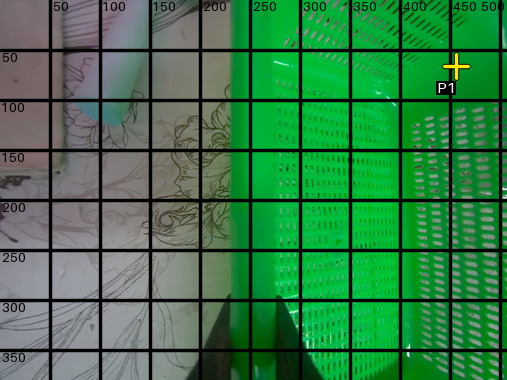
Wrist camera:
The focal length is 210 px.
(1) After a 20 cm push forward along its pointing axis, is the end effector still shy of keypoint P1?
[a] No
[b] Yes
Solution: a
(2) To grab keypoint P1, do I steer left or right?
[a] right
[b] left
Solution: a
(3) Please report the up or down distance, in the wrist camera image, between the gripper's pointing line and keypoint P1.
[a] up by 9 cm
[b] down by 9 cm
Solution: a
